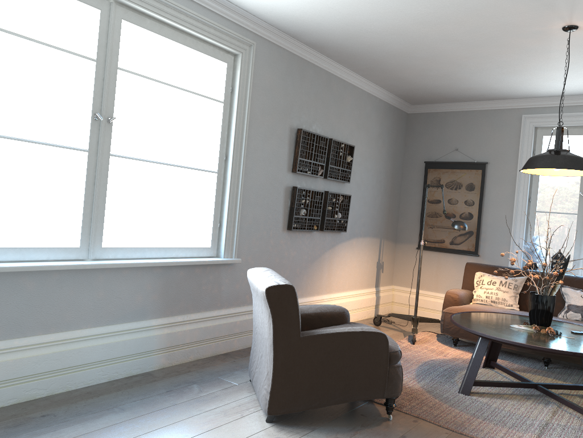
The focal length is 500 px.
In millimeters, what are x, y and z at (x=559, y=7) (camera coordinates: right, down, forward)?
(1822, -1409, 3427)

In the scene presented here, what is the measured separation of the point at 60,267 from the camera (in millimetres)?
2924

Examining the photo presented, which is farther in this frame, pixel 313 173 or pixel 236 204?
pixel 313 173

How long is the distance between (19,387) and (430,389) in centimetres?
266

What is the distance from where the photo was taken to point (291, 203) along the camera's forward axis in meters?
4.74

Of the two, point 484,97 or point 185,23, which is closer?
point 185,23

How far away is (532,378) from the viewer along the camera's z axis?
4.16 metres

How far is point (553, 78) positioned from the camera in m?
4.98

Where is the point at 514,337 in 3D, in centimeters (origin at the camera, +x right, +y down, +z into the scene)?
(151, 82, 340)

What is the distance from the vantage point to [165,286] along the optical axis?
3.64m

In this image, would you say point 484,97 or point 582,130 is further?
point 484,97

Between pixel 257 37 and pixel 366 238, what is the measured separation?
280 cm

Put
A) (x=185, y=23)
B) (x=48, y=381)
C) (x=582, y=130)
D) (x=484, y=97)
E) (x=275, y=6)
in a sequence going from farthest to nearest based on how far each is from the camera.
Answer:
(x=484, y=97) > (x=582, y=130) > (x=275, y=6) > (x=185, y=23) > (x=48, y=381)

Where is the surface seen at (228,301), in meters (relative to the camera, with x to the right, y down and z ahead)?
(-0.52, 0.71, 4.19)

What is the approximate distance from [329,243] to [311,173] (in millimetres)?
888

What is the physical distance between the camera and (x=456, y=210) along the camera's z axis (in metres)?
6.24

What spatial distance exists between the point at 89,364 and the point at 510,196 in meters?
4.85

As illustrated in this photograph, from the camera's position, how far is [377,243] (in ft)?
20.6

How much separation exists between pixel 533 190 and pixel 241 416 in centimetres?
446

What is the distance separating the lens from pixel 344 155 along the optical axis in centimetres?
537

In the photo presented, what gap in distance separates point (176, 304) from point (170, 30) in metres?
1.96

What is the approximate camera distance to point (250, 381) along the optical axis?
138 inches

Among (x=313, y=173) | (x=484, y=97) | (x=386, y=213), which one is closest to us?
(x=313, y=173)
